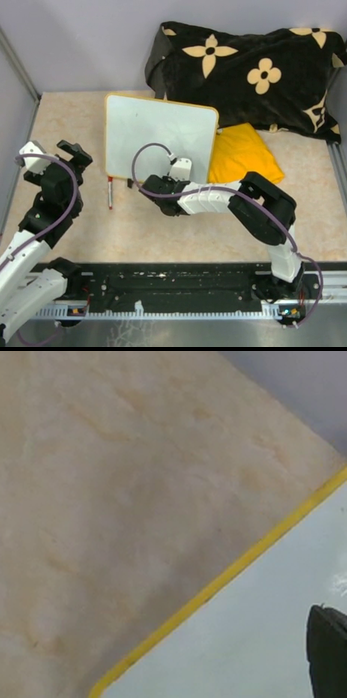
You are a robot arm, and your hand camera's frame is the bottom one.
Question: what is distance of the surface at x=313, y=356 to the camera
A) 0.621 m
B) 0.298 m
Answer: A

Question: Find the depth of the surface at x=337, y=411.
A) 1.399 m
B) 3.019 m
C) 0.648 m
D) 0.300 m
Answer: C

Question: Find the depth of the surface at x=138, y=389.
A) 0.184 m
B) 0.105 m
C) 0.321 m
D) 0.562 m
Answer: D

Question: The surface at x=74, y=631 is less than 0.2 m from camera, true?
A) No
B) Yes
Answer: A

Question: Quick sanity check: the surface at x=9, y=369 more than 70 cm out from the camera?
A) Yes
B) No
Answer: B

